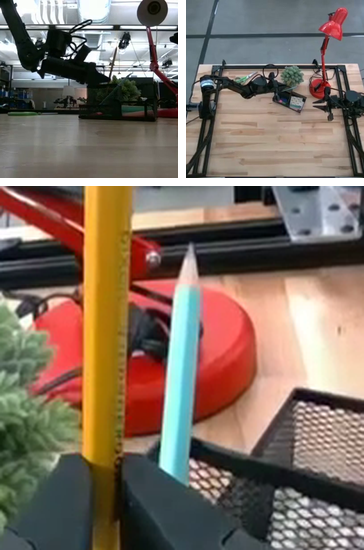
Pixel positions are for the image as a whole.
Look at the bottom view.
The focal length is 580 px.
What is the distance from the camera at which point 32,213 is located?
33.0 centimetres

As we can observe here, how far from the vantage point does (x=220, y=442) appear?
0.308 meters

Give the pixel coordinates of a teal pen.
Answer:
(182,359)

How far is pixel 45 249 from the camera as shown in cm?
53.5

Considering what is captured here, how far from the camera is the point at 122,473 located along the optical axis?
0.309ft

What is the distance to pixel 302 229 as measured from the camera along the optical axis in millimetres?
488

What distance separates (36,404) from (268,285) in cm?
32.4

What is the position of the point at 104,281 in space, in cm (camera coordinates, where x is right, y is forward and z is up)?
(-1.3, 9.6, 1.4)

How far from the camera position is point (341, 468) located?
256mm

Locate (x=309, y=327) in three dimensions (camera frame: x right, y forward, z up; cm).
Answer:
(8.0, 40.6, 2.6)

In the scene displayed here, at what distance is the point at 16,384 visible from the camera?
0.161 metres

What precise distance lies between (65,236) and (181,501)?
284mm

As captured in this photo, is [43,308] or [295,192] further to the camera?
[295,192]

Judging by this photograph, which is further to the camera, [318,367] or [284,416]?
[318,367]

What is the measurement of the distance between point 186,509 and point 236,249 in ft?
1.363

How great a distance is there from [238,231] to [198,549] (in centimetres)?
47.4

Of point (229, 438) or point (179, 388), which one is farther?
point (229, 438)

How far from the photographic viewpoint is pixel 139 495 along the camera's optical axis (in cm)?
8.5
